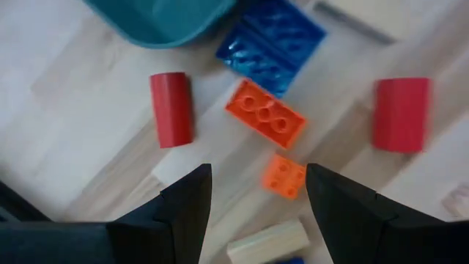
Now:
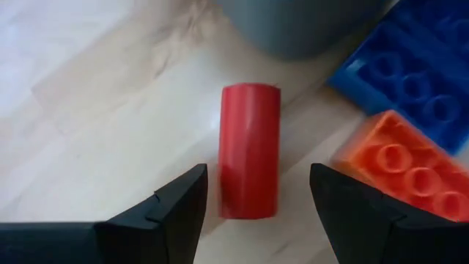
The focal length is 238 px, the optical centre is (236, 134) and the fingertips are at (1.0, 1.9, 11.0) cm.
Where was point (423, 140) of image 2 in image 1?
[263, 91]
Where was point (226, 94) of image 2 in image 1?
[151, 81]
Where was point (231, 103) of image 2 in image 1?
[155, 86]
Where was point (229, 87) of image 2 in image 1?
[152, 76]
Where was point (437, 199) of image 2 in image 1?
[273, 122]
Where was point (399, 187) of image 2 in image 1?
[253, 119]
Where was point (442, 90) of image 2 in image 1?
[273, 60]
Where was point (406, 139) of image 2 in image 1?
[254, 92]
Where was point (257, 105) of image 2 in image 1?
[171, 86]
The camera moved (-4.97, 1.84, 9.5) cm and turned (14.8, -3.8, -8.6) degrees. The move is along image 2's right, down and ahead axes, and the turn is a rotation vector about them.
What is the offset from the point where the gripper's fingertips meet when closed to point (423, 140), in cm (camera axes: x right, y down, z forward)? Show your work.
Same point in image 1: (263, 91)
Lens distortion: small
Corrected for the turn = (263, 91) rotated by (-14.8, 3.8, 8.6) degrees = (280, 158)
Disparity in x = 280 - 423 = -143 px
Pixels from centre = 280 - 236 = 44 px
Depth = (focal length · move right - pixels from centre · move ahead) / disparity = (238 · (-4.97) - 44 · 9.5) / (-143) = (-1182.86 - 418) / (-143) = -1600.86 / (-143) = 11.2 cm
Right of the camera = (x - centre x) · depth / focal length = (423 - 236) · 11.2 / 238 = 8.8 cm
Down from the camera = (y - centre y) · depth / focal length = (140 - 134) · 11.2 / 238 = 0.3 cm
From the fingertips = (right, down, depth) - fingertips = (8.8, 0.3, 11.2) - (1.0, 1.9, 11.0) = (7.8, -1.6, 0.2) cm
Between the fingers? no
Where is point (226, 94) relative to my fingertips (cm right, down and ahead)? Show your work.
Same point in image 1: (151, 81)
Lens distortion: small
Corrected for the turn = (151, 81) rotated by (-14.8, 3.8, 8.6) degrees = (174, 133)
Disparity in x = 174 - 226 = -52 px
Pixels from centre = 174 - 236 = -62 px
Depth = (focal length · move right - pixels from centre · move ahead) / disparity = (238 · (-4.97) - (-62) · 9.5) / (-52) = (-1182.86 - (-589)) / (-52) = -593.86 / (-52) = 11.4 cm
Right of the camera = (x - centre x) · depth / focal length = (226 - 236) · 11.4 / 238 = -0.5 cm
Down from the camera = (y - centre y) · depth / focal length = (94 - 134) · 11.4 / 238 = -1.9 cm
From the fingertips = (right, down, depth) - fingertips = (-0.5, -1.9, 11.4) - (1.0, 1.9, 11.0) = (-1.5, -3.8, 0.4) cm
Between the fingers? no
